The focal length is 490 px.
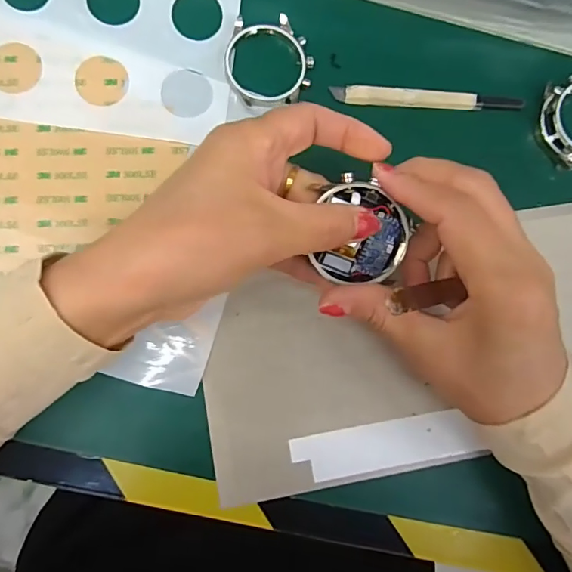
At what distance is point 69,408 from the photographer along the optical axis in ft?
0.772

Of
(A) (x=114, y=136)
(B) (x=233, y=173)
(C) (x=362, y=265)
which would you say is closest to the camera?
(B) (x=233, y=173)

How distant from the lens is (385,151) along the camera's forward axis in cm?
21.1

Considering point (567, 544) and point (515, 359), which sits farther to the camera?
point (567, 544)

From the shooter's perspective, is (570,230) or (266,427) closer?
(266,427)

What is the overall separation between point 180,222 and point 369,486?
0.177 m

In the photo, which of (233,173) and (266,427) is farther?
(266,427)

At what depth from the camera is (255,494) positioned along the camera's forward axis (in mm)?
252

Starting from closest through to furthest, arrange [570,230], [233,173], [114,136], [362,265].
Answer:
[233,173] → [362,265] → [114,136] → [570,230]

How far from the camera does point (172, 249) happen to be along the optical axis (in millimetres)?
175

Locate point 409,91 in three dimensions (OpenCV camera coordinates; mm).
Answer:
(71, -111, 275)

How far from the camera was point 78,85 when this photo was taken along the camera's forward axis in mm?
258

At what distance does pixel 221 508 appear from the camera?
0.818ft

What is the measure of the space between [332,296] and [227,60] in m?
0.154

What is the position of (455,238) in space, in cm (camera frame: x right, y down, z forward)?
(6.5, -1.8, 18.8)

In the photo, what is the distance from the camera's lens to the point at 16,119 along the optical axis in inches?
9.96

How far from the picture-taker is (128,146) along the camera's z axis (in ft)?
0.850

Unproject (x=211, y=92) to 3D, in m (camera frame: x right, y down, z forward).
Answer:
(-0.042, -0.109, 0.267)

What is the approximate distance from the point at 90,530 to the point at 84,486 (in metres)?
0.149

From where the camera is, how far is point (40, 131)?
0.255 metres

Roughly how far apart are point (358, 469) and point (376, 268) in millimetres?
114

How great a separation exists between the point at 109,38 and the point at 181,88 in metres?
0.049

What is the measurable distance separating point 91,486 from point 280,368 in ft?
0.363
